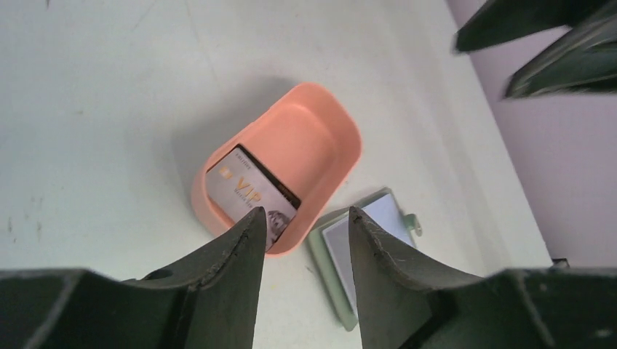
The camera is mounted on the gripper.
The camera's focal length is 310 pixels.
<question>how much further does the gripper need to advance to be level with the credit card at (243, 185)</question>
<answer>About 0.093 metres.</answer>
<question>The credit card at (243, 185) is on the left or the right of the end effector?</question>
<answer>Left.</answer>
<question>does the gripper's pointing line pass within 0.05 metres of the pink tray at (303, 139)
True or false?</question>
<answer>False.</answer>
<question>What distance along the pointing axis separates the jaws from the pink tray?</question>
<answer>About 0.169 metres.</answer>
